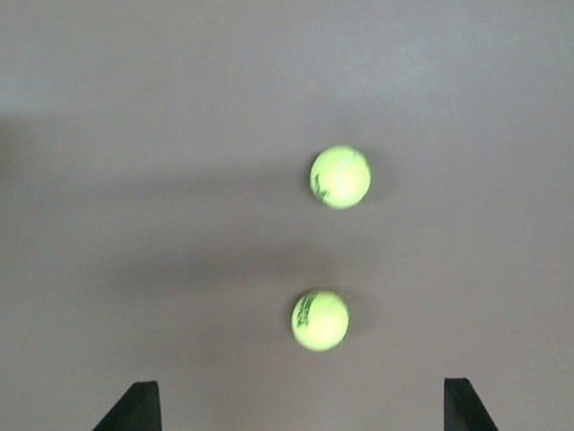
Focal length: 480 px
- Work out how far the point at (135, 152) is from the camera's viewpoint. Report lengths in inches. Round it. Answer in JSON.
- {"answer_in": 23}
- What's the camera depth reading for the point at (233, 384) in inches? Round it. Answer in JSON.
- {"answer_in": 25}
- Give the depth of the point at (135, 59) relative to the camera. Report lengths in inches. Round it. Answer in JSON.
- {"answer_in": 22}
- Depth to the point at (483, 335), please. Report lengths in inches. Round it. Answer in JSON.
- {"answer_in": 24}
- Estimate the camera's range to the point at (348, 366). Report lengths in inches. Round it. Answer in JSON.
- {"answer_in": 25}
